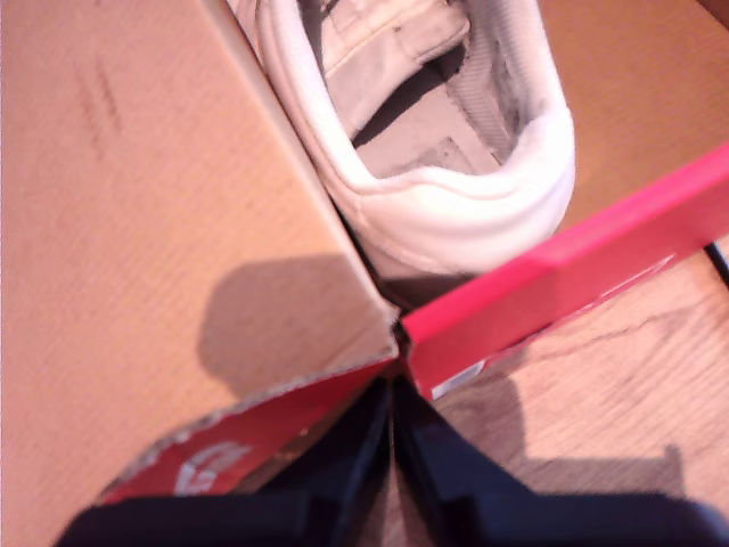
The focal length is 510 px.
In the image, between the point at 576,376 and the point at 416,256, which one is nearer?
the point at 416,256

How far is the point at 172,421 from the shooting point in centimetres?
12.5

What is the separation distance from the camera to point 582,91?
0.234 metres

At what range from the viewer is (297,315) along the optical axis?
107 millimetres

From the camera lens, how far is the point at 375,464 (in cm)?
10.0

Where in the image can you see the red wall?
(558,279)

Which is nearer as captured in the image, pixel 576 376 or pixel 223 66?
pixel 223 66

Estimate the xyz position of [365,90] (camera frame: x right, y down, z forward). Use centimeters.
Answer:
(-0.5, -7.1, 18.9)

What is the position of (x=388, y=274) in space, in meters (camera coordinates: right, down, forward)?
(0.003, -0.003, 0.143)

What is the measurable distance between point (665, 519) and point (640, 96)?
224mm

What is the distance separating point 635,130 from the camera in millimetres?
225

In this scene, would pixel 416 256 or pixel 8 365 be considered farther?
pixel 8 365

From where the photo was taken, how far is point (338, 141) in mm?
137

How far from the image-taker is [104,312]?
0.143 meters

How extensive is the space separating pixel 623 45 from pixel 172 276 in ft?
0.744

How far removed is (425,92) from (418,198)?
0.352 feet

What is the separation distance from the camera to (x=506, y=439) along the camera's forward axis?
20.5 cm

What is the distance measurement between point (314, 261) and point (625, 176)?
0.551ft
